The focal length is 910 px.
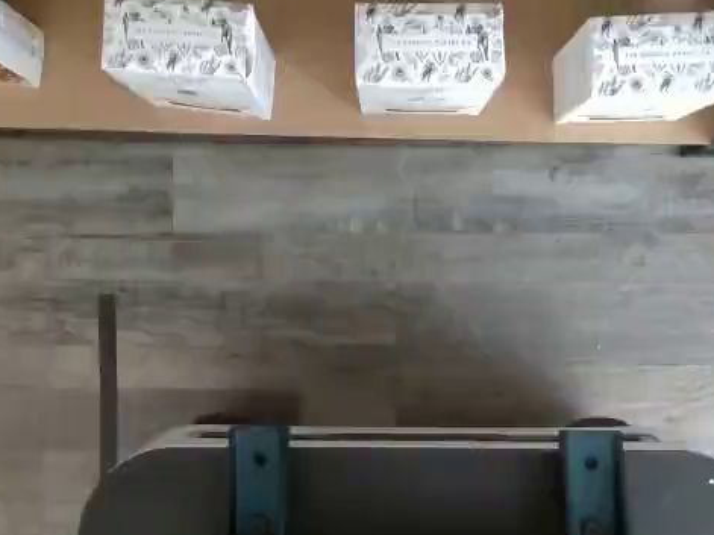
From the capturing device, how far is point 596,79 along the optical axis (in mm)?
730

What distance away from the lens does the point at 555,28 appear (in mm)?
893

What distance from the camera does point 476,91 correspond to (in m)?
0.769

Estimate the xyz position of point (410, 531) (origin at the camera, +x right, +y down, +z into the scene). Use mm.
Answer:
(39, 192, 670)

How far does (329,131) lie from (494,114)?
16.4 cm

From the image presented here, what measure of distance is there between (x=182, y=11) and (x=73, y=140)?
315 millimetres

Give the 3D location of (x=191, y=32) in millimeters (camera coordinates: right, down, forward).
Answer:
(-133, -189, 735)

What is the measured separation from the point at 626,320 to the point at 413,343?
0.751ft

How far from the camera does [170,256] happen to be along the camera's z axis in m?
0.994

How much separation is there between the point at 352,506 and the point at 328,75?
0.437 meters

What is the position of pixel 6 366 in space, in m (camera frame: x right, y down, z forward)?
(-0.381, 0.107, 1.003)

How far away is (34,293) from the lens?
99.9cm

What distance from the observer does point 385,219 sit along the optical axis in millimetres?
985

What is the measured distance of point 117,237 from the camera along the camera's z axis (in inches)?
39.17

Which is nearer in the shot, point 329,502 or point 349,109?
point 329,502

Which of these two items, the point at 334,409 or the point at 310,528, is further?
the point at 334,409

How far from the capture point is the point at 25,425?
1.004 meters

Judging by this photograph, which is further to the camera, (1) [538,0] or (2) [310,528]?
(1) [538,0]

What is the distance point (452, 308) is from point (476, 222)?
0.097 meters

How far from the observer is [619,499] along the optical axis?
636 millimetres

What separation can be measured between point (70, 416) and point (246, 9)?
19.90 inches
